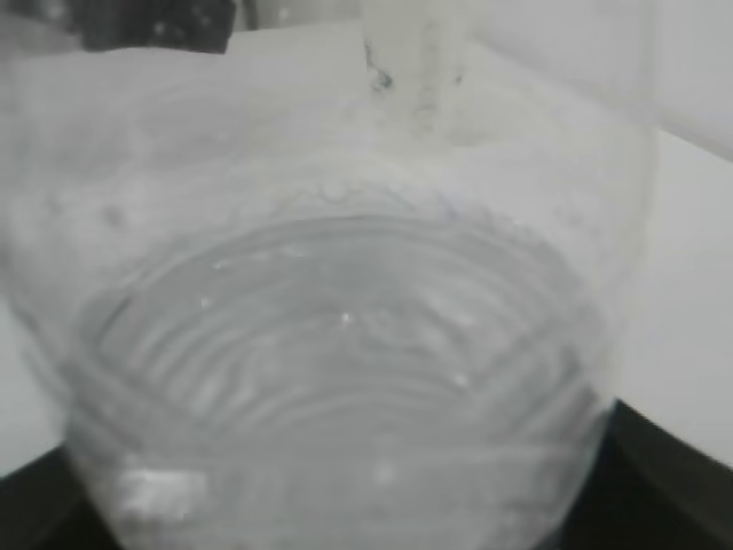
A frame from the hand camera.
Is pixel column 700, row 203 farther from the camera than pixel column 670, row 405, or is it the other way around? pixel column 700, row 203
Quick one: pixel column 7, row 340 nearer the lens than pixel column 664, row 189? True or false? true
Please verify whether the lens is less than 50 cm from pixel column 668, row 251. True or false? true
What's the 3D distance pixel column 7, row 340 to pixel column 664, row 189? about 36.8 cm
I need the actual distance from pixel column 646, row 288 to pixel column 670, row 405, not the on-screen one. about 7.4 cm
From where this photo was taken, how far away is pixel column 652, row 117? about 43.5 cm
